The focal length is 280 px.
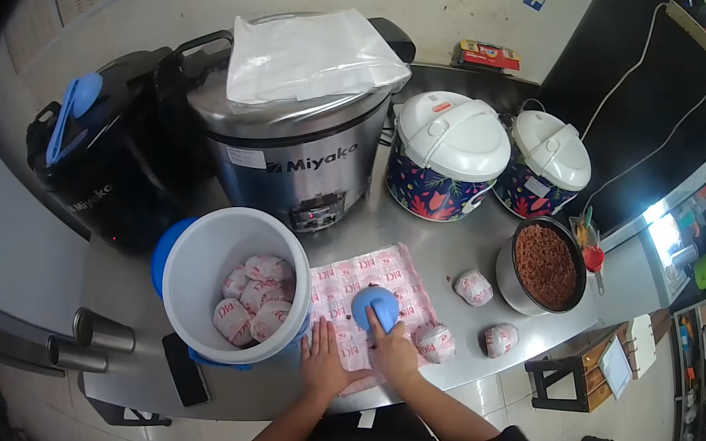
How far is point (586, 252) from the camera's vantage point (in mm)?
546

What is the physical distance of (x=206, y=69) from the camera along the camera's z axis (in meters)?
0.349

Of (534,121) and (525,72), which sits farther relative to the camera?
(525,72)

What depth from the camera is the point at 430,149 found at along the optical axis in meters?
0.484

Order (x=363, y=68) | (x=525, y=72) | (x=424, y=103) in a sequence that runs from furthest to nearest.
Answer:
(x=525, y=72), (x=424, y=103), (x=363, y=68)

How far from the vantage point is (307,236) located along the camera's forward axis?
2.099 ft

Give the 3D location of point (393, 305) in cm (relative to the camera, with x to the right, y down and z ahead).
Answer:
(7.9, 16.9, 53.8)

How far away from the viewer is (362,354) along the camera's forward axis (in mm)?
515

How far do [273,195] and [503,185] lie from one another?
559mm

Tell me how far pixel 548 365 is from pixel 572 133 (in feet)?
3.991

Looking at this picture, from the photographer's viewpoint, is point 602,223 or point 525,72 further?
point 525,72

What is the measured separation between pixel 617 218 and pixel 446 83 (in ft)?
2.296

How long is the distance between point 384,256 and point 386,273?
0.127 feet

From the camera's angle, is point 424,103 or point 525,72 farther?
point 525,72

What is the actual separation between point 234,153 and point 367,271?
0.368m

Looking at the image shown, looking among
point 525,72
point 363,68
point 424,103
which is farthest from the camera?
point 525,72

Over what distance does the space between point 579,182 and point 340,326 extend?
0.675 m

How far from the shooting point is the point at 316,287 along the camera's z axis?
1.879ft

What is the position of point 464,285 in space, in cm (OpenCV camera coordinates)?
(23.9, 14.1, 56.1)

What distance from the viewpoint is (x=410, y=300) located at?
57.5 centimetres

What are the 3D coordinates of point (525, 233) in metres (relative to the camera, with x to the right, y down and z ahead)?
(0.415, 0.028, 0.583)

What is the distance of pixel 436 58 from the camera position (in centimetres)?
65.9

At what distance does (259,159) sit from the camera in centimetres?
37.8
